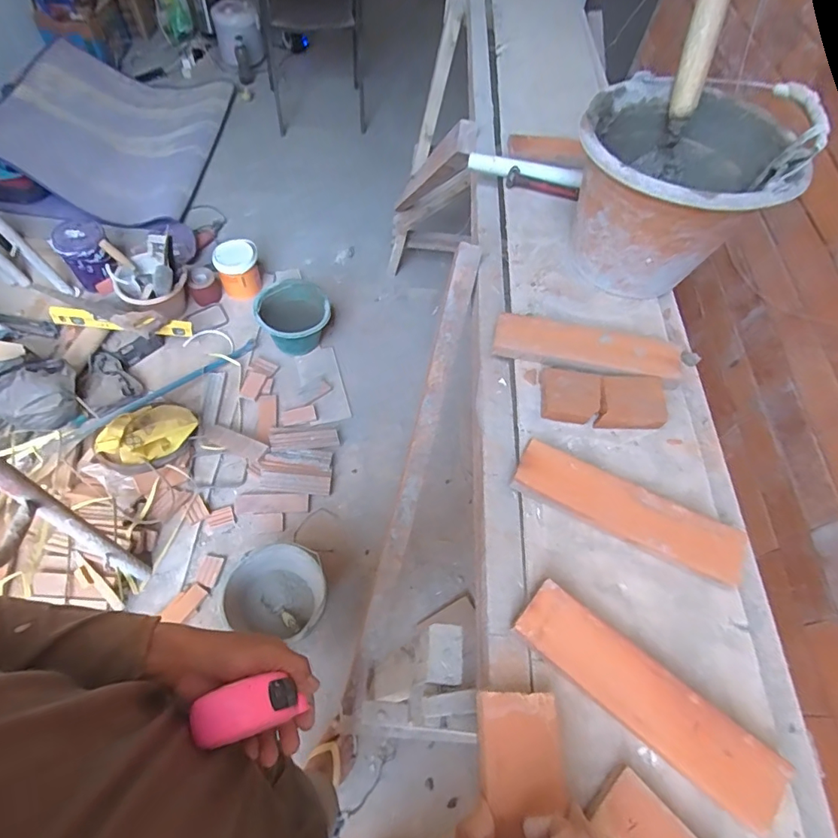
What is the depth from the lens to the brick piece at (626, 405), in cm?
53.8
